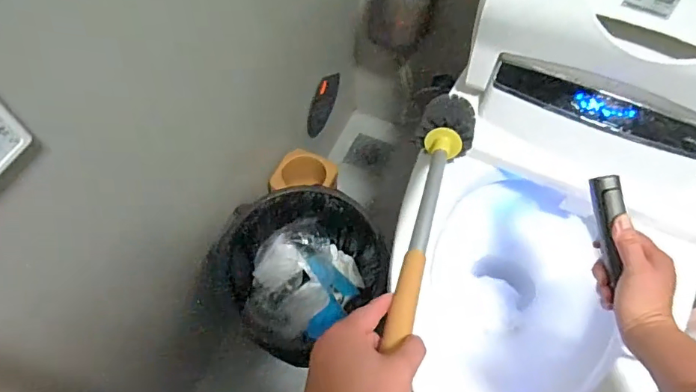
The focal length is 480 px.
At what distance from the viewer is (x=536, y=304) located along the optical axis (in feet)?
2.60

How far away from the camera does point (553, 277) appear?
0.80m

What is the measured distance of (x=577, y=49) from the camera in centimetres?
58.5

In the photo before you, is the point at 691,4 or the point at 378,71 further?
the point at 378,71

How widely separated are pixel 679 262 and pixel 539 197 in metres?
0.22

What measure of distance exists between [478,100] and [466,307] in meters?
0.33

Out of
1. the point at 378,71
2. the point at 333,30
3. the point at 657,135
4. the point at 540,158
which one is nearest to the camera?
the point at 657,135

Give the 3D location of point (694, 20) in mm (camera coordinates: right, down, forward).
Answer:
(430, -218, 592)

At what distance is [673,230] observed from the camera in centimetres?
65.9

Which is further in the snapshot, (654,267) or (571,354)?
(571,354)

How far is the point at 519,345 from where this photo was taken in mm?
715

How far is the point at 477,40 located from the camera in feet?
2.03

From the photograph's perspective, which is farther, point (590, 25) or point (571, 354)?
point (571, 354)

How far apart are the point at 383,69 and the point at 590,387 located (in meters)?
0.70

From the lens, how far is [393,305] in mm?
427

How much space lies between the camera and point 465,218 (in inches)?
32.21

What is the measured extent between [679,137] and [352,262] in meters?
0.54

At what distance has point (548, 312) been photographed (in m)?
0.79

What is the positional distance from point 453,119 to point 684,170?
12.94 inches

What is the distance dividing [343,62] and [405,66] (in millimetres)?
131

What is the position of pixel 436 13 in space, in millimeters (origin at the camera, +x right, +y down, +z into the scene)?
(169, -348, 907)

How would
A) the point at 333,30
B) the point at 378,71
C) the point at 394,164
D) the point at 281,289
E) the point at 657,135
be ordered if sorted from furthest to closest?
the point at 394,164
the point at 378,71
the point at 333,30
the point at 281,289
the point at 657,135

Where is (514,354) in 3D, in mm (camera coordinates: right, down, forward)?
(240, 228, 688)
